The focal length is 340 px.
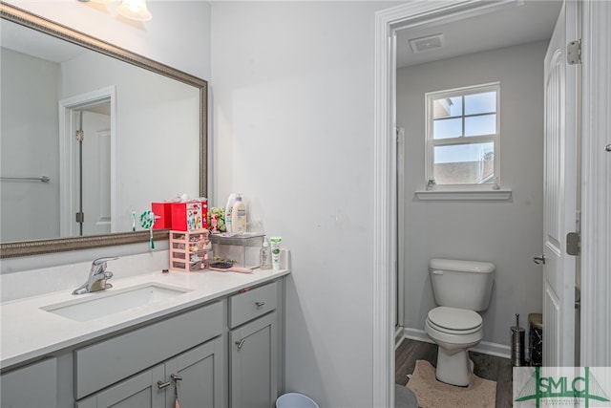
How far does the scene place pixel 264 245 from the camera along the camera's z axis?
74.4 inches

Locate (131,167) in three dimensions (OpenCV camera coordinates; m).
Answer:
(-0.88, -0.18, 1.72)

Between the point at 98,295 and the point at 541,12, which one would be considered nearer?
the point at 98,295

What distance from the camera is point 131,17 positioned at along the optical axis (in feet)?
5.37

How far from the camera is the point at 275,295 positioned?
1.78 metres

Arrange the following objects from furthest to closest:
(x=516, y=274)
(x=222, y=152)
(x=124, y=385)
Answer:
(x=516, y=274), (x=222, y=152), (x=124, y=385)

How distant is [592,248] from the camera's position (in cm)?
122

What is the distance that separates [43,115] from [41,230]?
475 mm

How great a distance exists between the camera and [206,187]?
211 centimetres

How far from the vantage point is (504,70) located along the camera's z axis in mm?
2666

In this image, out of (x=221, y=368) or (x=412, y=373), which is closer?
(x=221, y=368)

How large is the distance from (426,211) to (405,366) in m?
1.28

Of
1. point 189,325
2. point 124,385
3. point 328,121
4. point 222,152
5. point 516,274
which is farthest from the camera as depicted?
point 516,274

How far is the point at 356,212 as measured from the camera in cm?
170

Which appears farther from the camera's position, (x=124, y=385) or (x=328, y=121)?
(x=328, y=121)

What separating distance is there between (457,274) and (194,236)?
6.66 ft

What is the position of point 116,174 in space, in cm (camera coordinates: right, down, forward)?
(-92, -15, 166)

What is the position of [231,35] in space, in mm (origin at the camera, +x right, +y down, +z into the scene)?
(-454, -1032, 2080)

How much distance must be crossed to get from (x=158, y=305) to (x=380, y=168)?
111cm

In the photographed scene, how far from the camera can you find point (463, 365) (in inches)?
90.5

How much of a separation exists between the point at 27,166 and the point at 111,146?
356 mm

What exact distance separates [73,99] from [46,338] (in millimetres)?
1040

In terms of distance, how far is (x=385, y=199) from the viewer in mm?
1619
